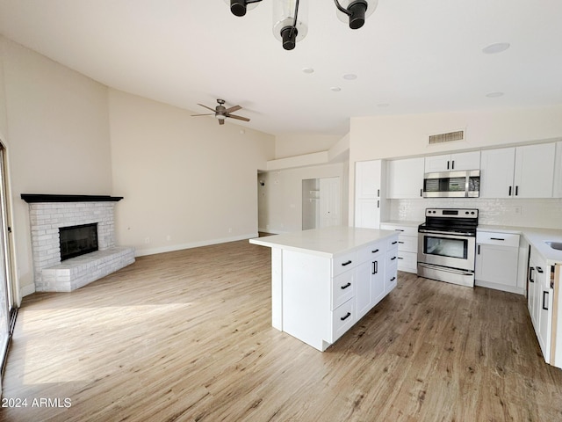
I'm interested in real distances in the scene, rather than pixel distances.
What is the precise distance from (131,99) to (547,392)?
7.34m

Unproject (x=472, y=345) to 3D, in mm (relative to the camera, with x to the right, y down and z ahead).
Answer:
(1769, 1235, 2211)

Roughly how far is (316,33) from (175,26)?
1.50 metres

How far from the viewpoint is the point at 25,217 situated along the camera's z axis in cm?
348

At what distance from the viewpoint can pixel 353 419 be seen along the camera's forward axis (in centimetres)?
145

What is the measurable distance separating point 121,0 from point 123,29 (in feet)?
1.81

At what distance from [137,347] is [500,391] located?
2883 mm

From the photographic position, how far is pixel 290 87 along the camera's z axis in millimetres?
3707

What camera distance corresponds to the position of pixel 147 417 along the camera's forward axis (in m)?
1.47

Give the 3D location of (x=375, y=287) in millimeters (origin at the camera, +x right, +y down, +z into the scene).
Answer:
(1093, 879, 2775)

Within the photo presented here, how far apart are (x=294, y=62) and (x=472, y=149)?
3022 mm

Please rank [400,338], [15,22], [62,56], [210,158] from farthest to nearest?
[210,158]
[62,56]
[15,22]
[400,338]

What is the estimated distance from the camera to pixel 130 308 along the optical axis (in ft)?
9.71

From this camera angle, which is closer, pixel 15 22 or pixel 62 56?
pixel 15 22

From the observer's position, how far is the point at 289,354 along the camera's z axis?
208 cm

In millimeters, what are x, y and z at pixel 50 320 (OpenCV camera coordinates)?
(-2571, 1219, 2674)

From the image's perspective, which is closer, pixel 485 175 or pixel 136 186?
pixel 485 175

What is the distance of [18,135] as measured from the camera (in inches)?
135

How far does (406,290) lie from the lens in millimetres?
3469

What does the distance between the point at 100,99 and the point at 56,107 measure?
98cm

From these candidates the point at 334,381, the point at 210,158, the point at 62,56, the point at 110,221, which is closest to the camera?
the point at 334,381

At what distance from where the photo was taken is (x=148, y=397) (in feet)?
5.33

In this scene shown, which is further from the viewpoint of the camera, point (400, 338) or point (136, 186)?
point (136, 186)
